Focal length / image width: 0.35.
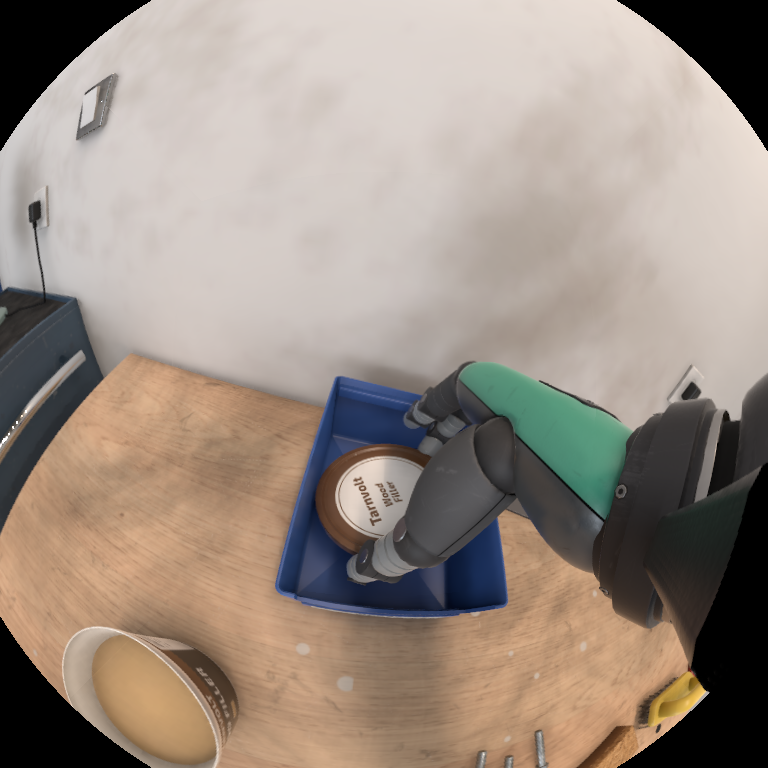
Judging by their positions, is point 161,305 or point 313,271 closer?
point 313,271

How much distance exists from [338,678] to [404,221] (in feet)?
1.278

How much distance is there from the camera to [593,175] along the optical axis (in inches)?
5.76

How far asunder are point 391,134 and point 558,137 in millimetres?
153

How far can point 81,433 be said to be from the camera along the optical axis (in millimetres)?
185

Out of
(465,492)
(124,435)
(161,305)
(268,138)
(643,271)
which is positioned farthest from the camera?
(161,305)

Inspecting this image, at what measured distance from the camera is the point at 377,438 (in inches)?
12.32

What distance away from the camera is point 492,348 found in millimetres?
281

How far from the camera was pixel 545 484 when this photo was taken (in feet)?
0.210

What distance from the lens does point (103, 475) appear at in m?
0.171

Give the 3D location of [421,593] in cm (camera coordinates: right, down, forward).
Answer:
(3.4, 19.1, 19.3)

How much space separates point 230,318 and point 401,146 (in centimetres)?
25.6

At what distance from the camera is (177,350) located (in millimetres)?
310

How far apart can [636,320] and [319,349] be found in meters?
0.401

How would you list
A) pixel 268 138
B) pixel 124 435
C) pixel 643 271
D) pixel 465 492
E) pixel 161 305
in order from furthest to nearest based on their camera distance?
pixel 161 305
pixel 124 435
pixel 643 271
pixel 268 138
pixel 465 492

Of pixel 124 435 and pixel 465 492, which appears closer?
pixel 465 492

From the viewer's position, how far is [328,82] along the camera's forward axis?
122 mm

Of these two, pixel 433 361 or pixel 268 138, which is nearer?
pixel 268 138

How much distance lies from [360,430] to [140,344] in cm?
38.1

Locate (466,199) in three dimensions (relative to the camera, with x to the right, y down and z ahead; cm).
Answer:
(7.1, -16.0, 18.9)

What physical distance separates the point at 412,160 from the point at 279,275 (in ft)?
0.549

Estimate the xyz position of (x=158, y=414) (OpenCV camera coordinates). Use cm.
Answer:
(-28.5, 3.9, 25.8)

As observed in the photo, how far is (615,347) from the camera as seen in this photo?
0.258m
